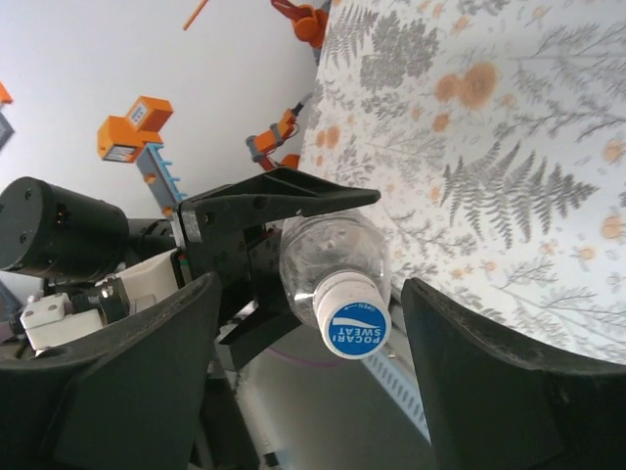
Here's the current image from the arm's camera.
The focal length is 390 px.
For this image, determine the depth of the cap at (x=352, y=318).
A. 10.4 inches
B. 17.6 inches
C. 3.6 inches
D. 6.1 inches
D.
what is distance between the spot at pixel (x=340, y=19) and the cap at (x=352, y=318)
A. 110.4 inches
B. 24.2 inches
C. 51.7 inches
D. 11.3 inches
B.
How much further from the camera does the spot at pixel (x=401, y=41) appear to be than the spot at pixel (x=595, y=322)?
A. 4.0 inches
B. 2.0 inches
C. 8.0 inches
C.
Report the depth value at the spot at pixel (x=431, y=120).
A. 32.9 inches
B. 17.9 inches
B.
nearer the camera? the spot at pixel (x=216, y=152) or the spot at pixel (x=340, y=19)
A. the spot at pixel (x=216, y=152)
B. the spot at pixel (x=340, y=19)
B.
Where along the depth axis is the spot at pixel (x=350, y=249), counting from the camera?
A. 7.6 inches
B. 11.9 inches
C. 18.7 inches
D. 29.3 inches
A.
Give the depth of the spot at pixel (x=303, y=310) relative to the camera.
A. 13.2 inches
B. 21.9 inches
C. 8.0 inches
D. 36.1 inches
C.
The spot at pixel (x=350, y=249) from the spot at pixel (x=216, y=152), distance?
A. 7.2 inches
B. 23.8 inches
C. 3.9 inches
D. 13.1 inches
B.
